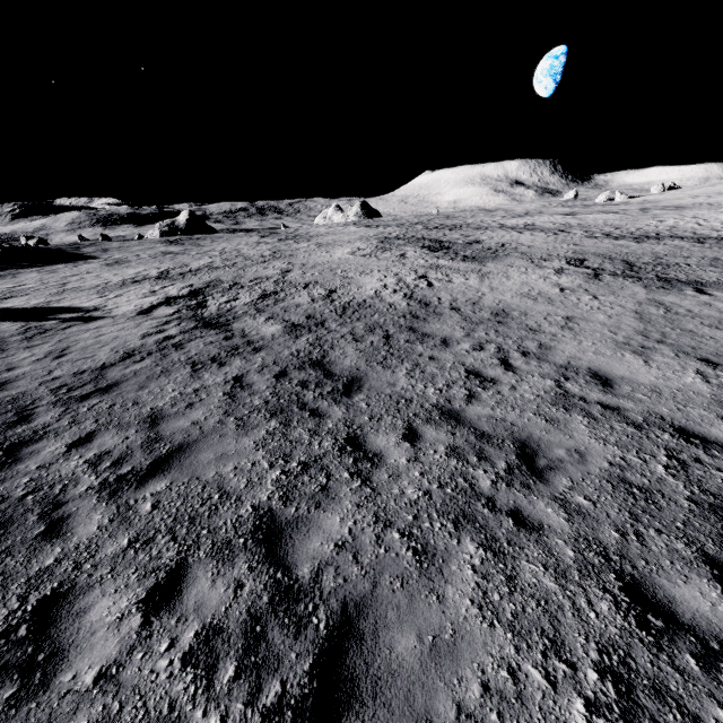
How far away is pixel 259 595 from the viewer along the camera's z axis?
362 centimetres

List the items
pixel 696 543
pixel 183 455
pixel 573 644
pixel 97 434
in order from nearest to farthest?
pixel 573 644, pixel 696 543, pixel 183 455, pixel 97 434

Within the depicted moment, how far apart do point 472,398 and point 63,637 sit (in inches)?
276

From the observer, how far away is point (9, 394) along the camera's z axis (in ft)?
27.3

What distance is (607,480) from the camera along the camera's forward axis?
5.25 m

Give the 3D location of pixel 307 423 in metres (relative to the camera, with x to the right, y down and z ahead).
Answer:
(-1.02, 1.17, 6.89)

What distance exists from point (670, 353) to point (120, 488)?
12542 mm

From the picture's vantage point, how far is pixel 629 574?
3.81 m

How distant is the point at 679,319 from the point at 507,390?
8.39 metres

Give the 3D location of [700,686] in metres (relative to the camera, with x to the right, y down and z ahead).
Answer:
(2.69, 2.58, 2.87)

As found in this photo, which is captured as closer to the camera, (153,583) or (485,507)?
(153,583)

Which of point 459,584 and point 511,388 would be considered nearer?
point 459,584

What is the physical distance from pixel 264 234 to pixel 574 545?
68.9 meters

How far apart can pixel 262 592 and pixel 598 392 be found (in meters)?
7.56

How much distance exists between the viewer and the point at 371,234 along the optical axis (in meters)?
51.6

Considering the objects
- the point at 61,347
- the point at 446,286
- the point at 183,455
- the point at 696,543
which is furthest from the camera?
the point at 446,286

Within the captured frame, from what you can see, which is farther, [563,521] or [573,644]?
[563,521]

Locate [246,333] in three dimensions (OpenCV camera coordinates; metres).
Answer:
(-4.07, -0.98, 12.84)

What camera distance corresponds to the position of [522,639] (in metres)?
3.21

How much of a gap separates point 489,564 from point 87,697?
3738 millimetres

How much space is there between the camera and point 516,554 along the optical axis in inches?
160

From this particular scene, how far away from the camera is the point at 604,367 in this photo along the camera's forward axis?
8945 millimetres

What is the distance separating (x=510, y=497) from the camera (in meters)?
4.92
